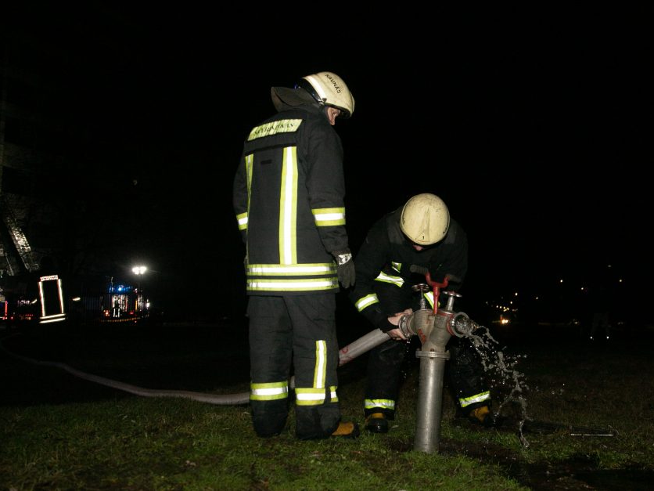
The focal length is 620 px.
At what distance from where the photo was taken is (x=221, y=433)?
3692mm

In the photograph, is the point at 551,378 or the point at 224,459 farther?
the point at 551,378

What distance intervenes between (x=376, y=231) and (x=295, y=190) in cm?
116

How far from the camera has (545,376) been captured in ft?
27.6

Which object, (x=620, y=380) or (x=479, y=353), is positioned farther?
(x=620, y=380)

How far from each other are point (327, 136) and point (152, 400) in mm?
2561

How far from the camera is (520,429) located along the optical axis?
4.24 metres

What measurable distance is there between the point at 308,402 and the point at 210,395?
1.63m

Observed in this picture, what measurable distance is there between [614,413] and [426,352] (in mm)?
3007

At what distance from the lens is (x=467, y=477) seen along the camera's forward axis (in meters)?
3.06

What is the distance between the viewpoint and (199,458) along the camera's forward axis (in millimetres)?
3141

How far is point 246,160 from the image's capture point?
4.06 meters

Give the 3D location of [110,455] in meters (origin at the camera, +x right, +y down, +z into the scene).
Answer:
(-1.07, 1.04, 3.11)

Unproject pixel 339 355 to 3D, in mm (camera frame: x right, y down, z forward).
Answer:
(91, 775, 4386)

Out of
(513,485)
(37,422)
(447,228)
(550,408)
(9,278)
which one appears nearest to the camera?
(513,485)

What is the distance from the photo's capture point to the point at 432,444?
11.7 ft

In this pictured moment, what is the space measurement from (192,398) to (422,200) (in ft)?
7.87

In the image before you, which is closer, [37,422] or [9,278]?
[37,422]

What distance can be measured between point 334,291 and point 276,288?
373 millimetres

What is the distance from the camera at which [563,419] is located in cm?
520

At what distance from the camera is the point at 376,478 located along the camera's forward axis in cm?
295

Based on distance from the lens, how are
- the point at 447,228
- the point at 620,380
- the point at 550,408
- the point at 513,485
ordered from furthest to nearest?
the point at 620,380
the point at 550,408
the point at 447,228
the point at 513,485

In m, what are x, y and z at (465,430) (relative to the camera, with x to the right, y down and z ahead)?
(0.98, 1.32, 4.45)
